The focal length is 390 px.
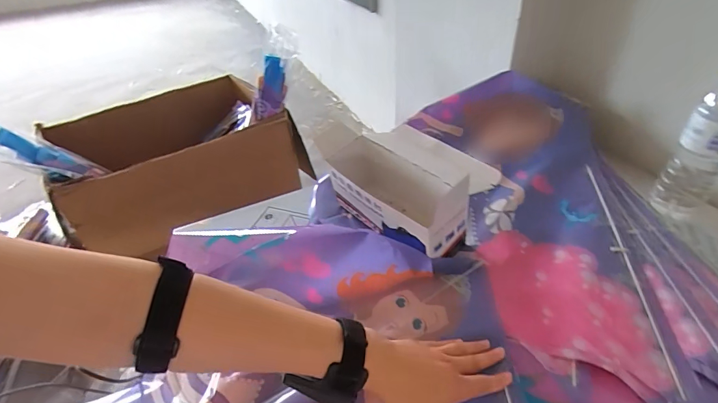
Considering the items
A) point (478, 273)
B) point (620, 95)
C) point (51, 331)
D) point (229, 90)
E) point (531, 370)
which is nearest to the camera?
point (51, 331)

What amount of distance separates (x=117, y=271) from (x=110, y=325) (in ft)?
0.112

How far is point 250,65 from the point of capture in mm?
2606

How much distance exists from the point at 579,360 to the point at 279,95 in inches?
37.09

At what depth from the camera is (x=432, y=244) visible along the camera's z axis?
50.6 cm

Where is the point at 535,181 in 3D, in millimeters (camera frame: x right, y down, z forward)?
(287, -32, 633)

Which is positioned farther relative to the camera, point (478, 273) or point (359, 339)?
point (478, 273)

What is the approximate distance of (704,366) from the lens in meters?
0.402

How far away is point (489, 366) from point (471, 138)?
45.7 centimetres

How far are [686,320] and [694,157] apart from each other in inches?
9.74

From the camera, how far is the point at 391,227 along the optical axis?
1.798 feet

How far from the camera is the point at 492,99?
78.9 centimetres

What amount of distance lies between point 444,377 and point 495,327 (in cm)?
12.3

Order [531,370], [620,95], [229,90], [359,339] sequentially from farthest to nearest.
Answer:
[229,90] > [620,95] > [531,370] > [359,339]

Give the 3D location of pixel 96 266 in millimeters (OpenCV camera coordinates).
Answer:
(-167, 42, 247)

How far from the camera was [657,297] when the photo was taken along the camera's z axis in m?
0.467

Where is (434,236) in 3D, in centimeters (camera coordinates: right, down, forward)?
(9.6, 4.4, 49.8)

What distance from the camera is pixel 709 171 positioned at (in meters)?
0.547

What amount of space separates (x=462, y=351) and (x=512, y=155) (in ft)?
1.327

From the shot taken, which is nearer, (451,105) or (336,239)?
(336,239)

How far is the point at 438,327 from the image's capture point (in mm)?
474

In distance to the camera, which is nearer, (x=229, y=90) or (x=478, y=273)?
(x=478, y=273)

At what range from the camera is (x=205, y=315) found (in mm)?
289
